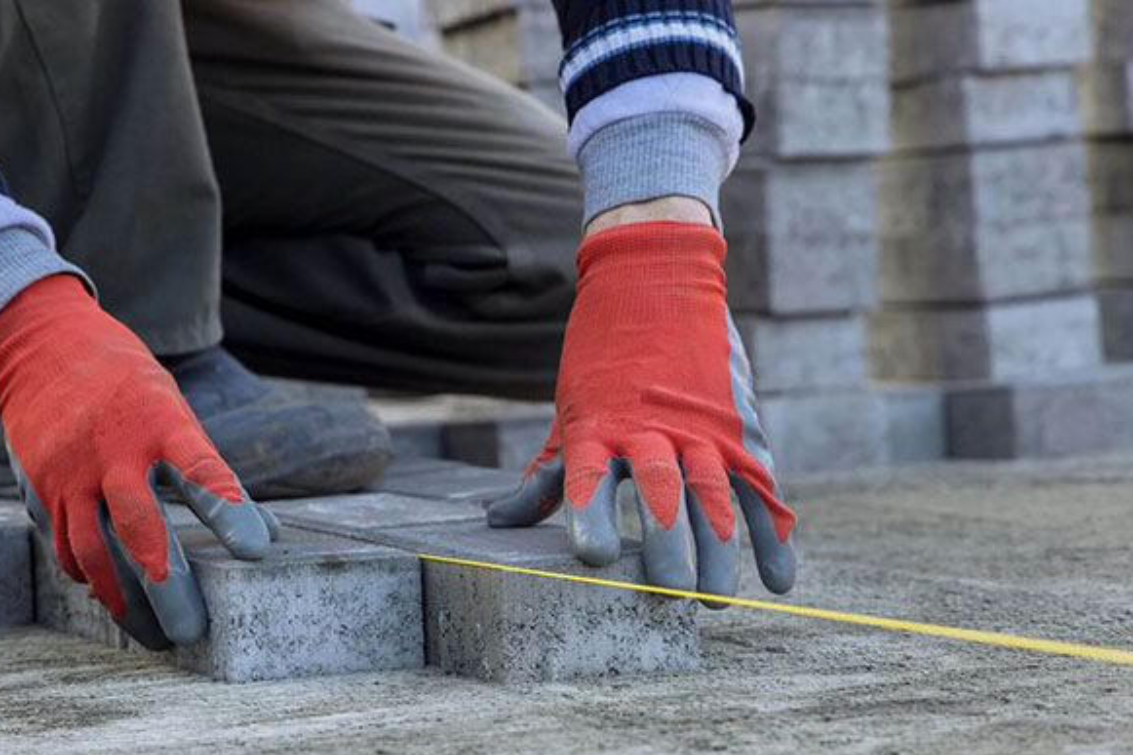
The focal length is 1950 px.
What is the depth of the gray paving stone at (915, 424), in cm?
377.7
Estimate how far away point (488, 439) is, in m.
3.359
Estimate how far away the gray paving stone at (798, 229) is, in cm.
371.1
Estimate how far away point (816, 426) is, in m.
3.654
